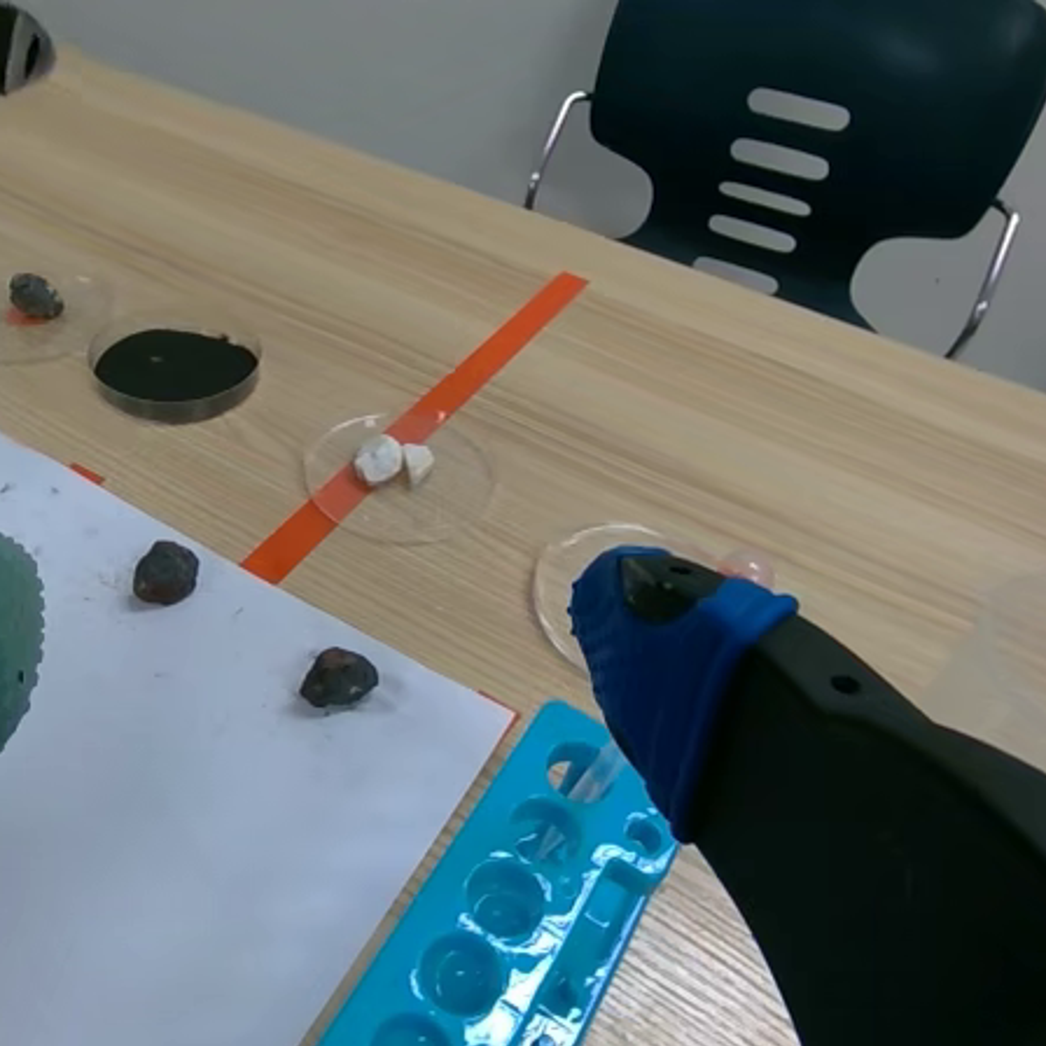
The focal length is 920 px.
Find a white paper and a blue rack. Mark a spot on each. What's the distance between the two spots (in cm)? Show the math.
White paper: pixel (52, 820), depth ≈ 30.9 cm
Blue rack: pixel (510, 958), depth ≈ 22.3 cm
Gap across the image ≈ 14.5 cm
Depth gap = 30.9 - 22.3 = 8.6 cm
Total distance = sqrt(gap across the image^2 + depth gap^2) = sqrt(14.5^2 + 8.6^2) = 16.9 cm
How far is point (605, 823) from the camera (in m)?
0.251
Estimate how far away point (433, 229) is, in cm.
61.3
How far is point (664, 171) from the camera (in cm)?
109.4
